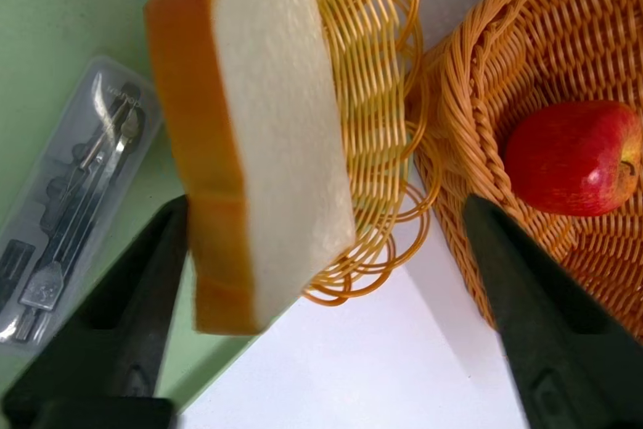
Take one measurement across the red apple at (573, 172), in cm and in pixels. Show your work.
True span ≈ 7.4 cm
Edges: (573, 100), (573, 216)
Span in the image = 216 − 100 = 116 px
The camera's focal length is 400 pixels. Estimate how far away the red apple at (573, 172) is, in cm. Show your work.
Depth = focal length × true span ÷ span in the image = 400 × 7.4 ÷ 116 = 25.5 cm
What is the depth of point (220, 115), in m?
0.093
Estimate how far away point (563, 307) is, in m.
0.080
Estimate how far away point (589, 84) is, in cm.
28.8
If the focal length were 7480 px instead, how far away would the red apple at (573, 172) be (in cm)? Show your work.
Depth = focal length × true span ÷ span in the image = 7480 × 7.4 ÷ 116 = 477.2 cm
